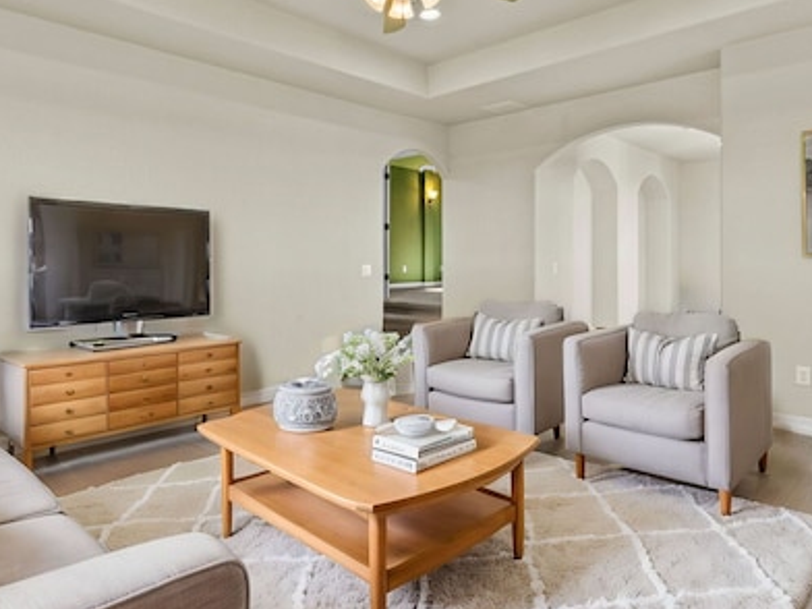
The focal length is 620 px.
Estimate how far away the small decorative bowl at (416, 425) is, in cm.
229.7
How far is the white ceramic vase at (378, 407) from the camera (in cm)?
266.2
